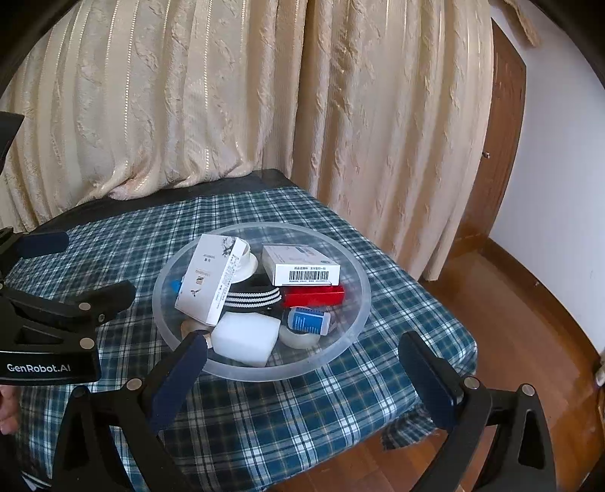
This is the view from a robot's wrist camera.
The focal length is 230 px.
> Farther one, the blue checked tablecloth at pixel <303, 409> or the red box at pixel <314, 295>?
A) the red box
B) the blue checked tablecloth
A
> Could you estimate how far the barcode at pixel <309, 276> is from the camera?
A) 39.1 centimetres
B) 68.7 centimetres
C) 22.2 centimetres
D) 12.6 centimetres
C
> How far is the blue-labelled white box at pixel <308, 320> to point <495, 287>?
A) 121.8 centimetres
B) 74.3 centimetres
C) 327.2 centimetres
D) 199.6 centimetres
D
> Please report the distance between the lens and the tape roll at pixel <299, 339>.
A) 36.4 centimetres
B) 19.4 centimetres
B
> Where along the depth axis is the blue-labelled white box at pixel <308, 320>, counting from the camera?
A) 19.2 centimetres
B) 8.9 centimetres
A
> what is distance of the white block at pixel <246, 339> to the camera
A) 17.9 centimetres
B) 8.8 centimetres
C) 36.5 centimetres
D) 4.3 centimetres
A
> At what distance from the camera does point <279, 320> appear?
A) 19.9 centimetres
B) 13.5 centimetres
A
> Length of the straight line joining the white block at pixel <246, 339> and the red box at pixel <314, 295>?
A) 15.8 centimetres
B) 7.8 centimetres
B
